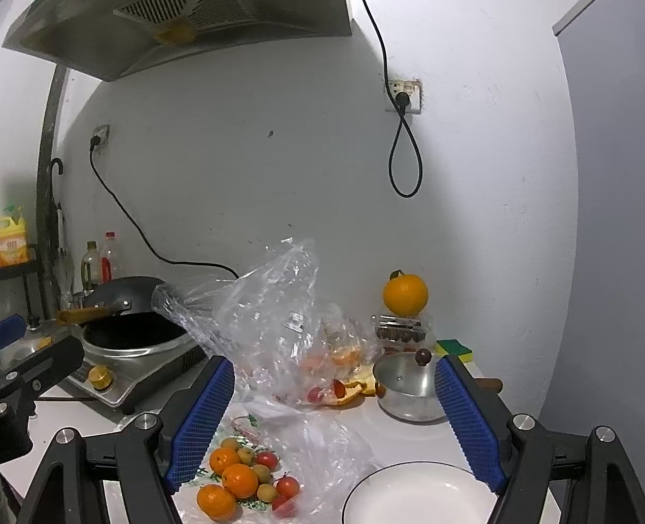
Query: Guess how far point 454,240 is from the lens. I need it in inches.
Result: 28.0
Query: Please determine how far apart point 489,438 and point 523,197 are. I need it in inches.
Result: 30.9
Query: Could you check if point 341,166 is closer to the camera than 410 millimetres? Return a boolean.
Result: false
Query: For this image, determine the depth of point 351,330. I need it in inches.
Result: 24.3
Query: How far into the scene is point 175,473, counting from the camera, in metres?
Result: 0.061
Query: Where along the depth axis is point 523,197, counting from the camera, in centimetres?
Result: 66.6
